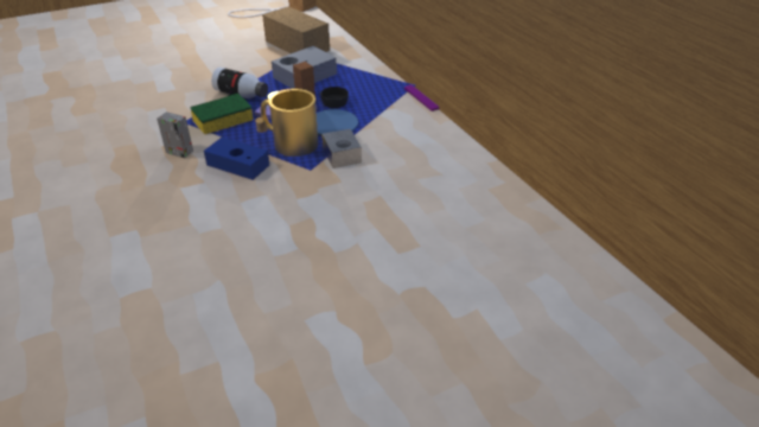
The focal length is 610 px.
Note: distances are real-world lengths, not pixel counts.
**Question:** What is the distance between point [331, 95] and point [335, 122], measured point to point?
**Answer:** 0.111m

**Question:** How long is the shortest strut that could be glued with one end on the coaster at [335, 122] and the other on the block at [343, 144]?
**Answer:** 0.034m

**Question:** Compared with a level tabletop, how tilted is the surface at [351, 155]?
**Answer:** 89°

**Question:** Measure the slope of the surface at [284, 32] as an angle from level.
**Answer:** 89°

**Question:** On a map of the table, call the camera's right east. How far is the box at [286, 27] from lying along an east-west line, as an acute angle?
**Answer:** 45°

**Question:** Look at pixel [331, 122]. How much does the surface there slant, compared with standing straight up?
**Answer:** 90°

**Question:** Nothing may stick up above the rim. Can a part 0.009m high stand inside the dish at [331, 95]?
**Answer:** yes

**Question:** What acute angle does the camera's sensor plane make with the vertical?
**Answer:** 39°

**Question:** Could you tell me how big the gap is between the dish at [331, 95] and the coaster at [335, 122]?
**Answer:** 0.010m

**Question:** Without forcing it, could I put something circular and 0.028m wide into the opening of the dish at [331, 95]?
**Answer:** yes

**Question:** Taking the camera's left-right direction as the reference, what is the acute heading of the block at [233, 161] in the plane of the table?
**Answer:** 27°

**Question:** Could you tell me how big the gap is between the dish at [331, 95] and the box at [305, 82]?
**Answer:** 0.014m

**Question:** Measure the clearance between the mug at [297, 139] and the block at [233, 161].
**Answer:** 0.038m

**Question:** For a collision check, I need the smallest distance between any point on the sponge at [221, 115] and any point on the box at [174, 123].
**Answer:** 0.055m

